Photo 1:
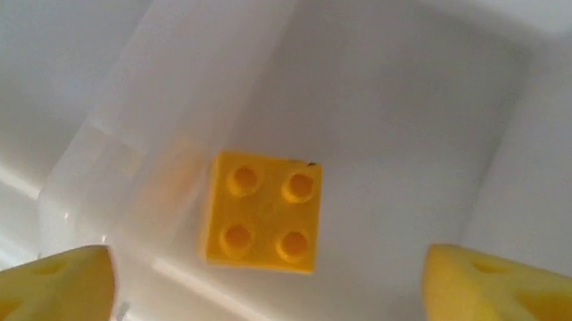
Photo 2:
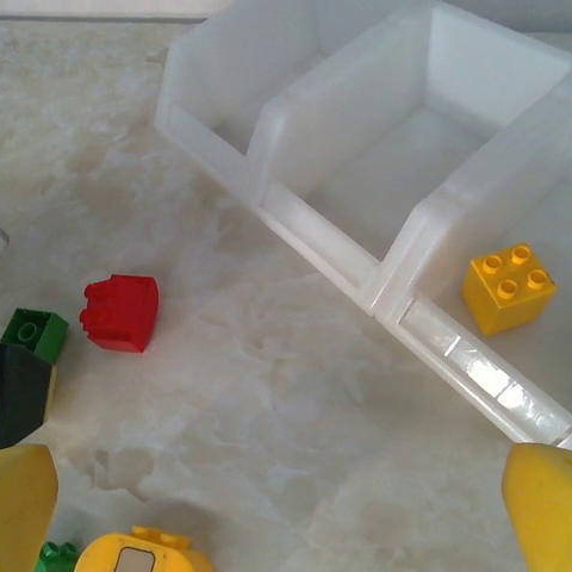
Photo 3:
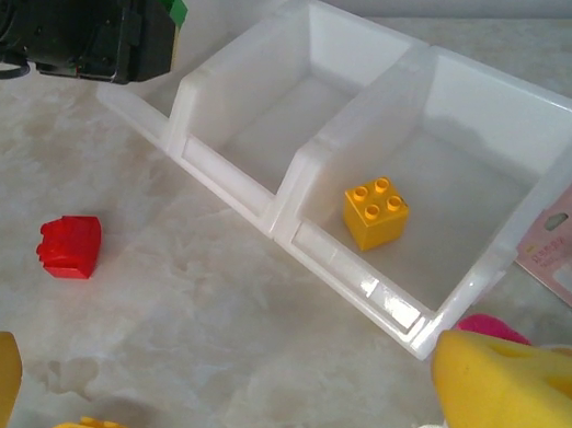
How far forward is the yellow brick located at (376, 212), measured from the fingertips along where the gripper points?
18.6 centimetres.

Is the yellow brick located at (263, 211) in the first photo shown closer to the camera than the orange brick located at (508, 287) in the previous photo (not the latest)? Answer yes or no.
Yes.

